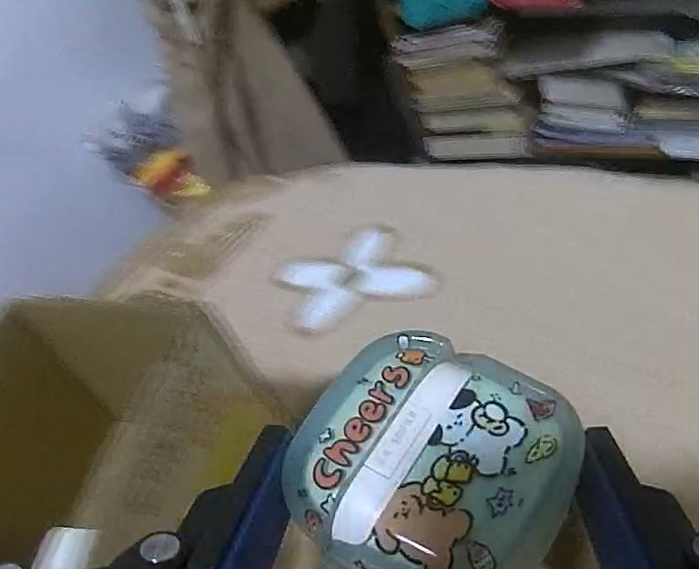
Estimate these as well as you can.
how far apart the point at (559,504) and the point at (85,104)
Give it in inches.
I'd say 51 in.
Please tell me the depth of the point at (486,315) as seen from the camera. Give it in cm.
It's about 29 cm away.
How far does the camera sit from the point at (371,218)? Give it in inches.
It's 16 in away.
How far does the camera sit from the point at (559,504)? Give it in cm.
Estimated at 10 cm.
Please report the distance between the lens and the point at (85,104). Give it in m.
Somewhere near 1.12 m.
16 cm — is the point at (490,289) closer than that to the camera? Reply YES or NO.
NO
